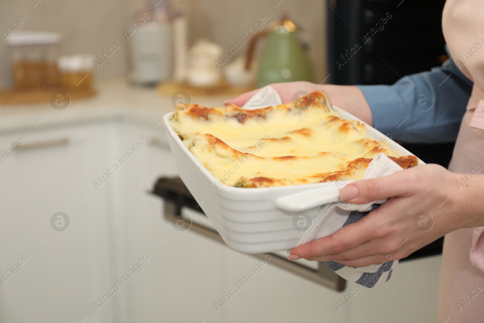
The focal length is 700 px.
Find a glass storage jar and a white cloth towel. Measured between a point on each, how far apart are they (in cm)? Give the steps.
Glass storage jar: pixel (34, 58), depth ≈ 201.6 cm
White cloth towel: pixel (340, 209), depth ≈ 81.0 cm
Difference across the image ≈ 79.7 cm
Depth difference = 201.6 − 81.0 = 120.6 cm
Straight-line distance = √(difference across the image² + depth difference²) = √(79.7² + 120.6²) = 144.6 cm
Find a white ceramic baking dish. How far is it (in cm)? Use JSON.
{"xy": [256, 204], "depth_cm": 77.8}
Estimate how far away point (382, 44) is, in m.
1.37
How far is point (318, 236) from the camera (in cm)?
83.3
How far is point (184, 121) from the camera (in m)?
0.96
